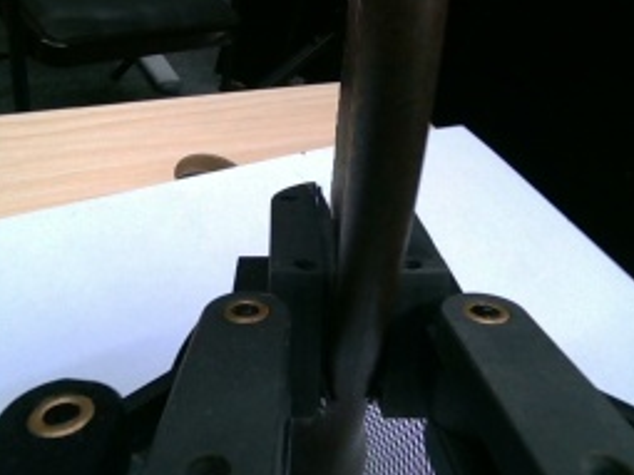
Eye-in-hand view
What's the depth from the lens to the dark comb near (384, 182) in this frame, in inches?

2.7 in

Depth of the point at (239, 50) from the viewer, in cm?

143.0 cm

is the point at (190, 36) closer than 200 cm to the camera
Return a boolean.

true

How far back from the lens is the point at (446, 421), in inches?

3.0 in

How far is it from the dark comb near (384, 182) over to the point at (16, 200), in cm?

27.5 cm

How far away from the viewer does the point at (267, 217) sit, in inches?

12.4 in

